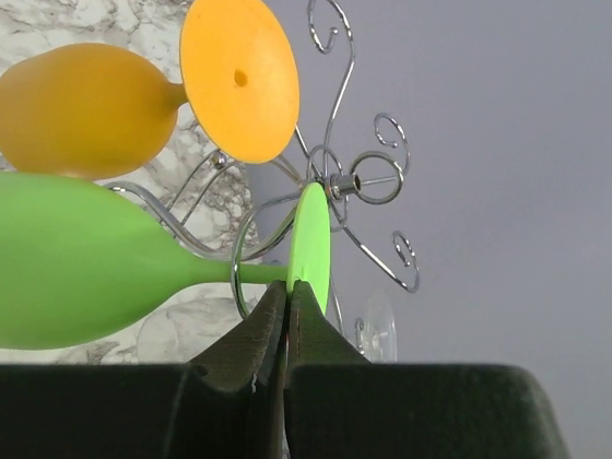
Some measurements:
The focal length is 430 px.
- the spot at x=236, y=172 depth from viewpoint (mm): 712
- the spot at x=94, y=99 depth from viewpoint (mm): 217
- true distance the spot at x=499, y=54 to the spot at x=94, y=99 (mm): 517
- camera depth of the spot at x=102, y=32 (mm): 521
- the spot at x=310, y=332 z-depth (mm): 96
- the spot at x=499, y=54 camera distance (mm): 552
- lens-to-spot at x=385, y=126 distance (mm): 643
- distance from the spot at x=117, y=423 to the spot at x=385, y=126 (mm): 649
